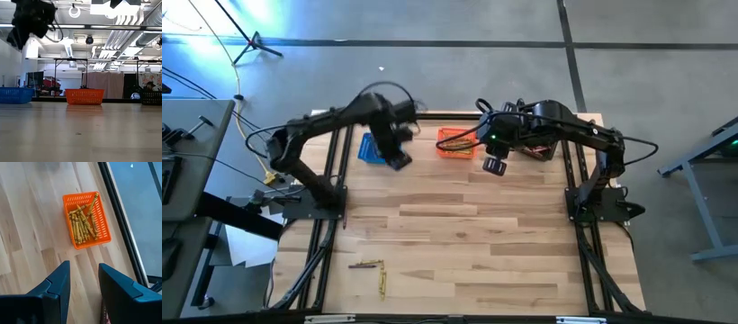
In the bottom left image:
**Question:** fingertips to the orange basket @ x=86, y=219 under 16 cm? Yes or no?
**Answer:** No.

